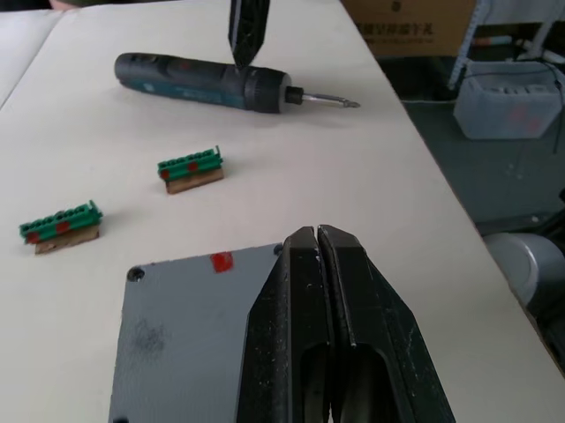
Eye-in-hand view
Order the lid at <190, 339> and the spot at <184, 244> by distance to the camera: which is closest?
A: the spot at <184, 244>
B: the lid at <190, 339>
B

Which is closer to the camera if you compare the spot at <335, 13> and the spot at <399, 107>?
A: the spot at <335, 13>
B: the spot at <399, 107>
B

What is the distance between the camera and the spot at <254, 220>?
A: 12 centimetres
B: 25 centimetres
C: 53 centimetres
B

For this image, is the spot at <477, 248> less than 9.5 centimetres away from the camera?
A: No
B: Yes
A

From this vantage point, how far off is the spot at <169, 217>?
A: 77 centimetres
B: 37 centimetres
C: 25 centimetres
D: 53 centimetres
C

